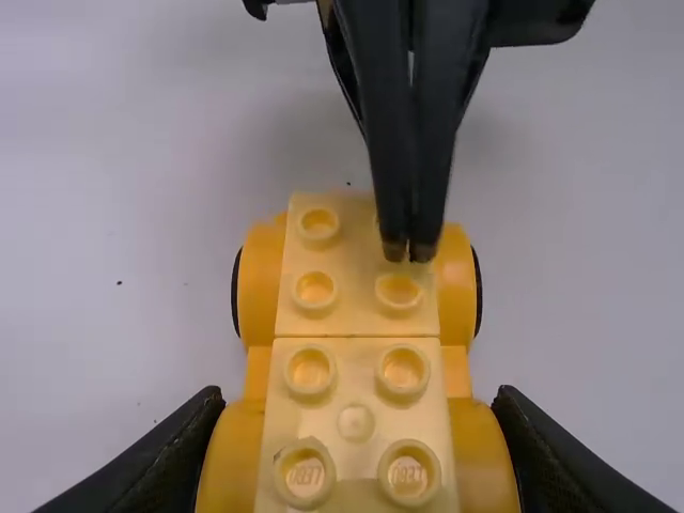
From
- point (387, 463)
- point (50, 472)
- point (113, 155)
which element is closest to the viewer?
point (387, 463)

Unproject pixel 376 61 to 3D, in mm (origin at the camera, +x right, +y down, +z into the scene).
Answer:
(4, -33, 68)

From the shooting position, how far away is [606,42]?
0.202 metres

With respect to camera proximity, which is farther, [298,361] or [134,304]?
[134,304]

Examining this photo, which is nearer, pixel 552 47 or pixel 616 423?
pixel 616 423

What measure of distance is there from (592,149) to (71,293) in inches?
7.48

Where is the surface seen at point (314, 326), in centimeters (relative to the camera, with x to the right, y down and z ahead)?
(-0.7, 1.2, 7.8)

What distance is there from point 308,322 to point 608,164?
139 mm

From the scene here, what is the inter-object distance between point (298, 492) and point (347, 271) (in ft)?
0.129

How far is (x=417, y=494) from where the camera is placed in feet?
0.204

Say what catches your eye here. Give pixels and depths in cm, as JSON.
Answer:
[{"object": "wheel", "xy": [478, 290], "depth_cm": 9.8}]

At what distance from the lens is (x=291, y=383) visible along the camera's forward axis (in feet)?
0.229

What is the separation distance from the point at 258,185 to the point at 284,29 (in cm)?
10.9

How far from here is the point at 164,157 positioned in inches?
6.26

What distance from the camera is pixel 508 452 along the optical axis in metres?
0.078

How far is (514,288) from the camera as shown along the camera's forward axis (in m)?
0.126

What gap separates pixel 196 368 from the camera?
113 mm

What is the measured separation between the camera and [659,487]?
0.096m
